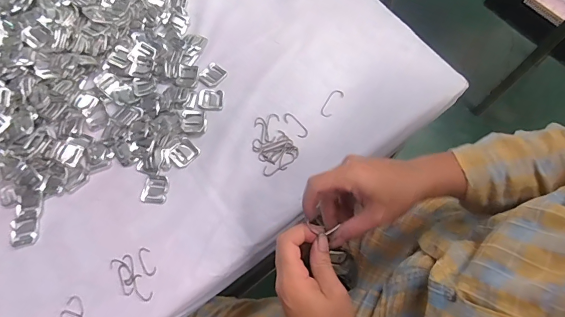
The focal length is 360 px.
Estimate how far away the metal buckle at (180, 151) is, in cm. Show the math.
Opposite edges: (167, 163), (192, 141)
True size: about 4.4 cm
Size in the image = sqrt((192 - 167)^2 + (163 - 141)^2) = 33 px
Depth = focal length * true size / size in the image = 360 * 4.4 / 33 = 48.0 cm
